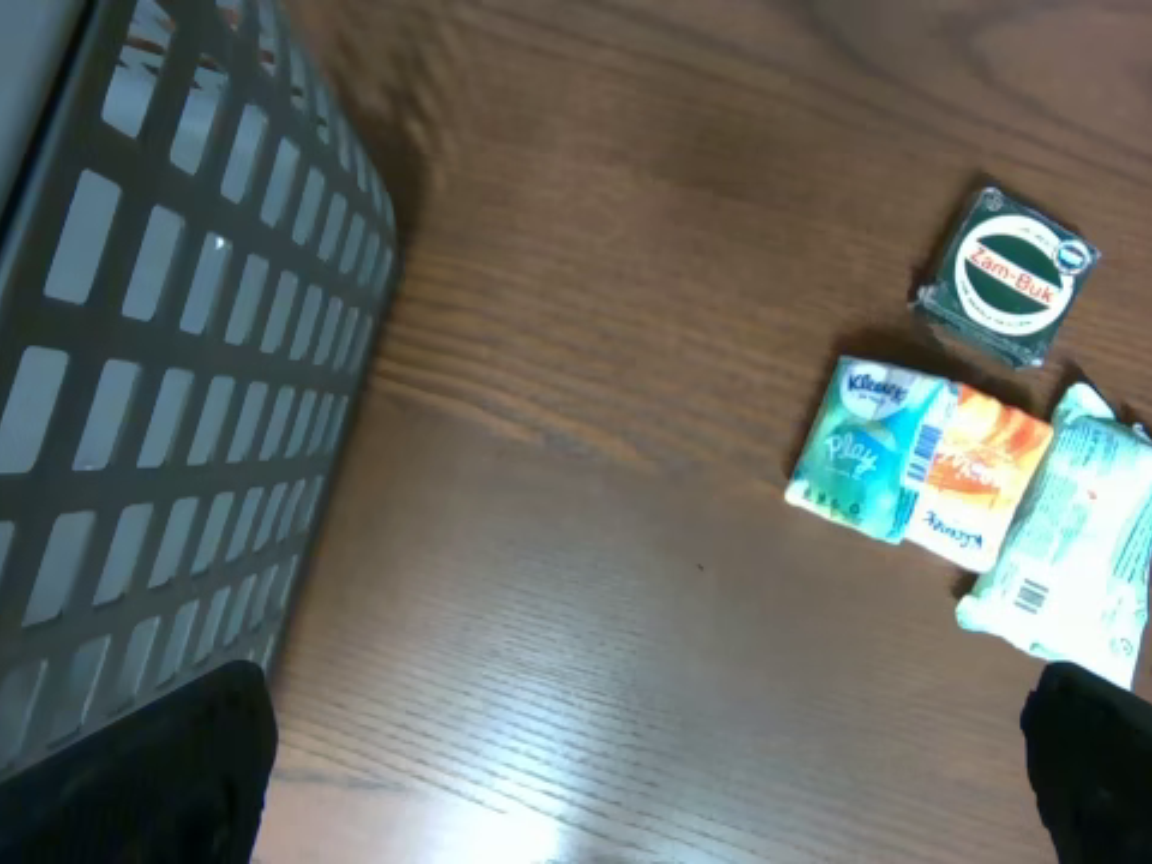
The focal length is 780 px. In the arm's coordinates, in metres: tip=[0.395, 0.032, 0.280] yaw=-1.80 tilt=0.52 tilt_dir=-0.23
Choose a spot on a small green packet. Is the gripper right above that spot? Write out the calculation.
Small green packet: pixel (1016, 262)
Spot straight below the gripper: (639, 540)
Error right in the picture ≈ 0.173 m
Error up in the picture ≈ 0.130 m
Picture right, in the arm's axes = (cos(yaw), sin(yaw)) = (cos(-1.80), sin(-1.80)) = (-0.227, -0.974)
Picture up, in the arm's axes = (-sin(yaw), cos(yaw)) = (0.974, -0.227)
Move = error right × picture right + error up × picture up = 0.173 × (-0.227, -0.974) + 0.130 × (0.974, -0.227) = (0.087, -0.198) m
New position = tip + move = (0.395, 0.032) + (0.087, -0.198) = (0.482, -0.166) m
Distance to move = √(0.087² + (-0.198)²) = 0.216 m
Lined up (within 0.02 m)? 0.216 ≥ 0.02, so no
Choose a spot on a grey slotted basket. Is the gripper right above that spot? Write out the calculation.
Grey slotted basket: pixel (94, 514)
Spot straight below the gripper: (639, 540)
Error right in the picture ≈ -0.132 m
Error up in the picture ≈ 0.020 m
Picture right, in the arm's axes = (cos(yaw), sin(yaw)) = (cos(-1.80), sin(-1.80)) = (-0.227, -0.974)
Picture up, in the arm's axes = (-sin(yaw), cos(yaw)) = (0.974, -0.227)
Move = error right × picture right + error up × picture up = -0.132 × (-0.227, -0.974) + 0.020 × (0.974, -0.227) = (0.049, 0.124) m
New position = tip + move = (0.395, 0.032) + (0.049, 0.124) = (0.444, 0.156) m
Distance to move = √(0.049² + 0.124²) = 0.133 m
Lined up (within 0.02 m)? 0.133 ≥ 0.02, so no
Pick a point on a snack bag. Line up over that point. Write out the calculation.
Snack bag: pixel (997, 440)
Spot straight below the gripper: (639, 540)
Error right in the picture ≈ 0.161 m
Error up in the picture ≈ 0.048 m
Picture right, in the arm's axes = (cos(yaw), sin(yaw)) = (cos(-1.80), sin(-1.80)) = (-0.227, -0.974)
Picture up, in the arm's axes = (-sin(yaw), cos(yaw)) = (0.974, -0.227)
Move = error right × picture right + error up × picture up = 0.161 × (-0.227, -0.974) + 0.048 × (0.974, -0.227) = (0.010, -0.168) m
New position = tip + move = (0.395, 0.032) + (0.010, -0.168) = (0.405, -0.136) m
Distance to move = √(0.010² + (-0.168)²) = 0.168 m
Lined up before moving (within 0.02 m)? 0.168 ≥ 0.02, so no
